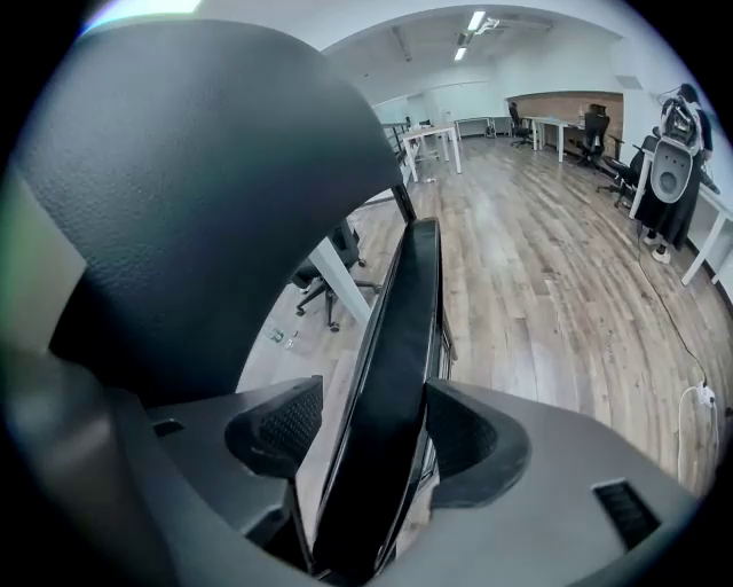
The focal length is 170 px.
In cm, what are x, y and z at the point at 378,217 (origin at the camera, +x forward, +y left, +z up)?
(184.8, -8.1, 86.0)

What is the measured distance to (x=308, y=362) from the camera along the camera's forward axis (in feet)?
3.546

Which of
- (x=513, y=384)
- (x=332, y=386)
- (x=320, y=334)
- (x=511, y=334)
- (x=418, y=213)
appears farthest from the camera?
(x=418, y=213)

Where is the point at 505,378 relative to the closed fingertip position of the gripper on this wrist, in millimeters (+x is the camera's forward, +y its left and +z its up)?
(473, -579, -312)

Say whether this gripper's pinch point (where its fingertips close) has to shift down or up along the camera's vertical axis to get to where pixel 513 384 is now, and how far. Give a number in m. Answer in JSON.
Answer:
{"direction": "down", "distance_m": 0.330}

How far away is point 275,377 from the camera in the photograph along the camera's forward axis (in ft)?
3.676

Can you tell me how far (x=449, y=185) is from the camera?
1.688 metres

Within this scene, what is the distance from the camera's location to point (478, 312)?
804mm

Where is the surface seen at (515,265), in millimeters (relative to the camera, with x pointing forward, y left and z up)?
(845, -863, 167)

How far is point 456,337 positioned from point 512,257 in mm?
644

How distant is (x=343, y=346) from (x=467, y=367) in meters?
0.709

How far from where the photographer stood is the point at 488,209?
1.211 m

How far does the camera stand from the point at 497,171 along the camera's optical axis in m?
1.508

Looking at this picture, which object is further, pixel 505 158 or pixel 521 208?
pixel 505 158

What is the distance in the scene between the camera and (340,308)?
1.236 metres

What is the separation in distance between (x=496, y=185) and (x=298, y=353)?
2395 millimetres

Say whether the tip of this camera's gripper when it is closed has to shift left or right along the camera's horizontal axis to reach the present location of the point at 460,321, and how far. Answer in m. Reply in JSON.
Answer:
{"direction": "right", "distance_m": 0.465}

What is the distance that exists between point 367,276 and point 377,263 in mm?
150

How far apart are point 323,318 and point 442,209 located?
1.433 meters

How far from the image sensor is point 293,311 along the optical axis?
4.834 ft

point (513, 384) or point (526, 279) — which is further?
point (526, 279)

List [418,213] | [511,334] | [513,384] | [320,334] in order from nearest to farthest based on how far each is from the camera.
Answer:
[513,384]
[511,334]
[320,334]
[418,213]

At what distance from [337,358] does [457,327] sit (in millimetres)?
713

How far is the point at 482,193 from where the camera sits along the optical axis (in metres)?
1.366

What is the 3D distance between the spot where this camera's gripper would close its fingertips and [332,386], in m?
0.961

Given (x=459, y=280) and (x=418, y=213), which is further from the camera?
(x=418, y=213)

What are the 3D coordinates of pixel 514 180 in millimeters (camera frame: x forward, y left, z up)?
(1294, -1502, 1182)
